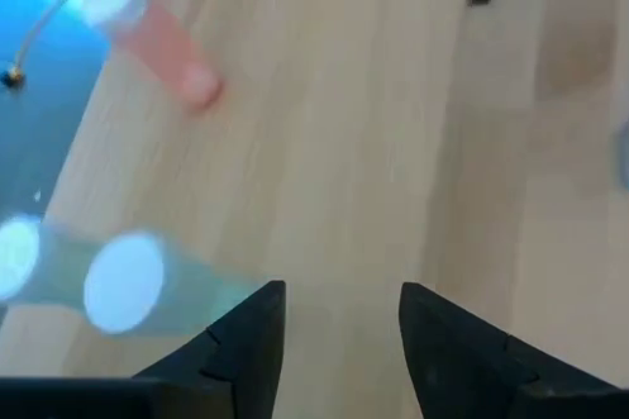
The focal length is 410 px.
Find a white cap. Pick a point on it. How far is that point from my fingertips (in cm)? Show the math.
Where the fingertips would meet: pixel (345, 303), depth ≈ 11.0 cm
White cap: pixel (124, 279), depth ≈ 10.7 cm
Forward = object depth - fingertip depth = 10.7 - 11.0 = -0.3 cm
Right of the fingertips ≈ -5.8 cm
Down from the fingertips ≈ -0.7 cm
Distance = √(forward² + right² + down²) = √((-0.3)² + (-5.8)² + (-0.7)²) = 5.8 cm
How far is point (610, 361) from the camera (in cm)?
23.5
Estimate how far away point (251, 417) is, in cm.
7.1
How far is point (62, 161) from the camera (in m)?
1.874
